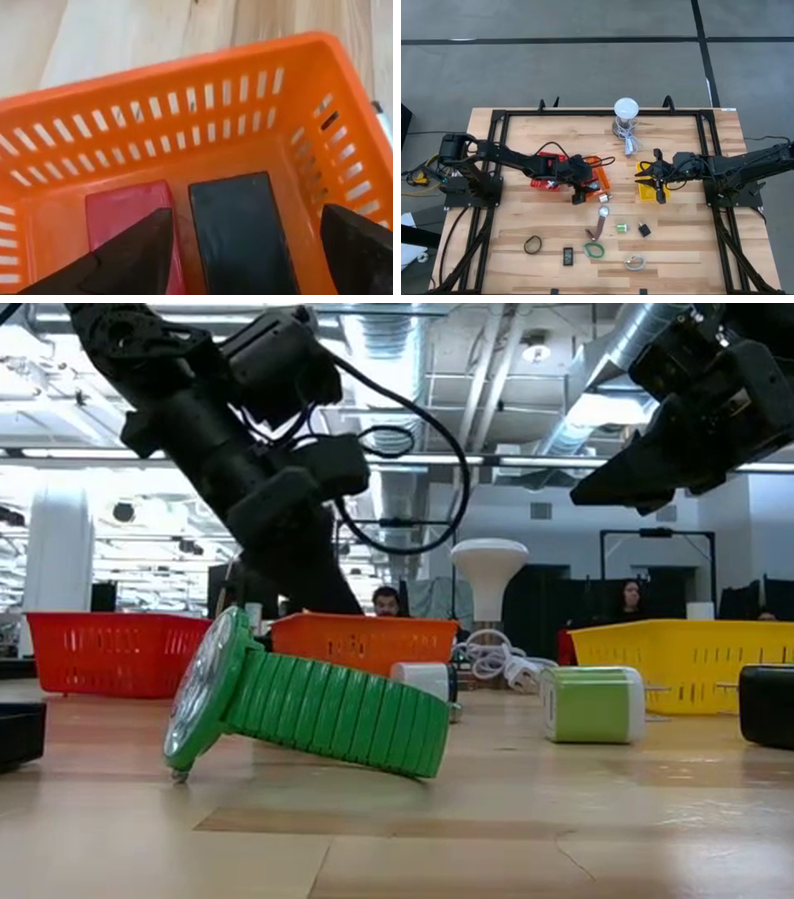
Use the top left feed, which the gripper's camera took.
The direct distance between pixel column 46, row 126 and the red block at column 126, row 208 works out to 4 cm.
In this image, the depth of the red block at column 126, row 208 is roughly 14 cm.
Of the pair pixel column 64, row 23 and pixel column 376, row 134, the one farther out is pixel column 64, row 23.
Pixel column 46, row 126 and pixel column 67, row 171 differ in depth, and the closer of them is pixel column 46, row 126.
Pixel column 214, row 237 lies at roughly 14 cm from the camera.
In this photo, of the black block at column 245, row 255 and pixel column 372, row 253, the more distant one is the black block at column 245, row 255.
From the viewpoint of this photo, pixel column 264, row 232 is 14 cm away.
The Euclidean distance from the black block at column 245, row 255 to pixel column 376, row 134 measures 6 cm.
